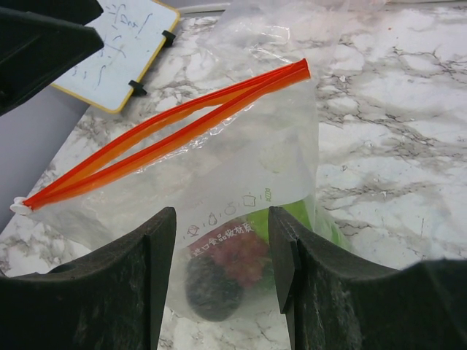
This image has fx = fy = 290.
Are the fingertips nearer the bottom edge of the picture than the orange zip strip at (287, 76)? Yes.
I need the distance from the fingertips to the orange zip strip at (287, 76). Approx. 85 mm.
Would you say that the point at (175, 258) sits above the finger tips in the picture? No.
